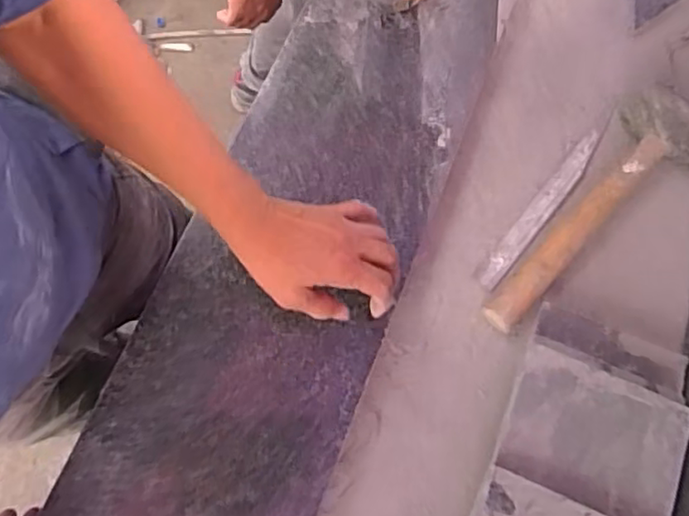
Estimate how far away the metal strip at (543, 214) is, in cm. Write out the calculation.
Edge pixels: (601, 132), (482, 286)
Physical size ≈ 21.4 cm
Apparent size = √((601 - 482)² + (286 - 132)²) = 195 px
Focal length ≈ 630 px
Depth = focal length · physical size / apparent size = 630 · 21.4 / 195 = 69.1 cm
